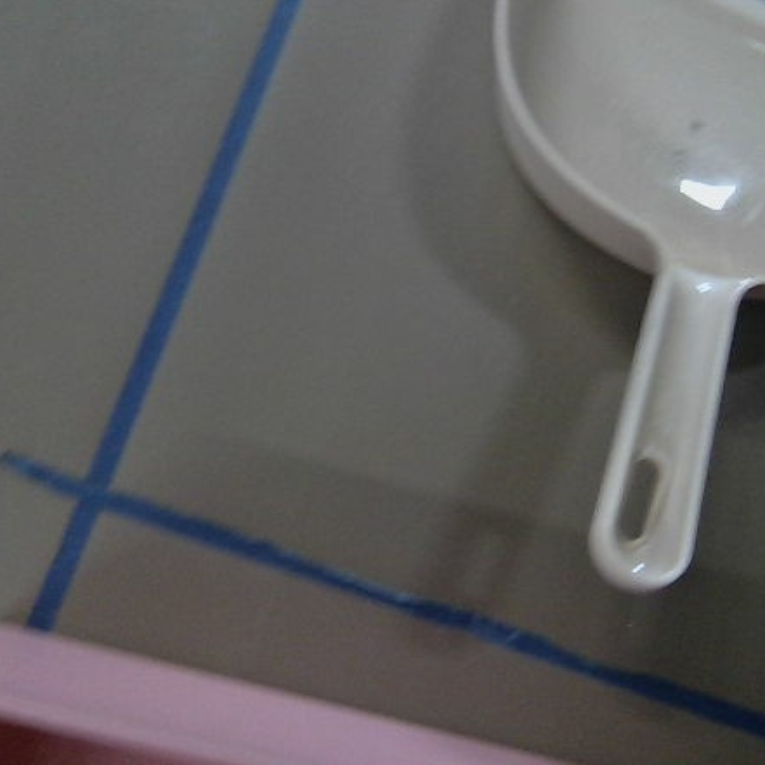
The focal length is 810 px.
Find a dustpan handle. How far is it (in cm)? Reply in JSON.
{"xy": [672, 396], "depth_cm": 32.1}
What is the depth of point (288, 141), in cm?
35.3
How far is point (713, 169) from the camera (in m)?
0.38
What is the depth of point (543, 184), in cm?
35.6
